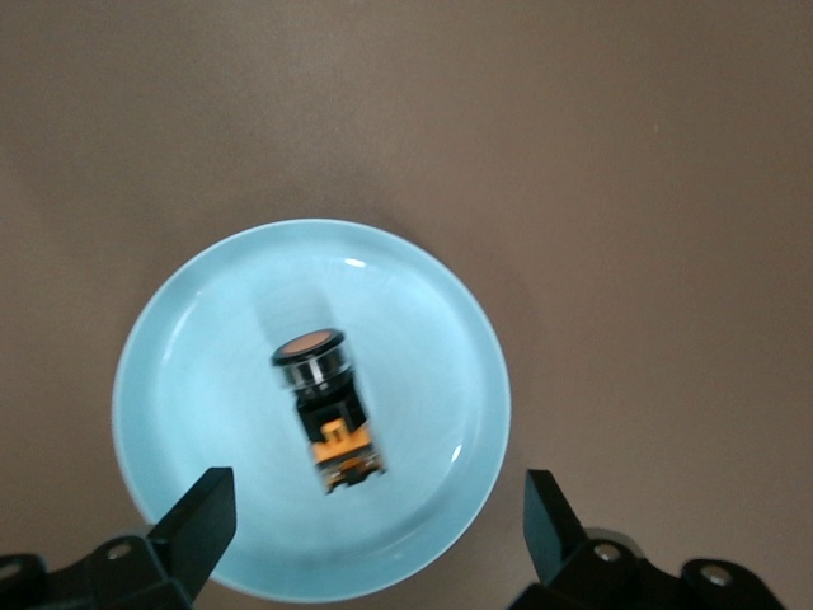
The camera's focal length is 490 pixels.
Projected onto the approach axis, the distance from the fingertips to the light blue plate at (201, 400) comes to 7.9 cm.
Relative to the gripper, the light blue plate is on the left.
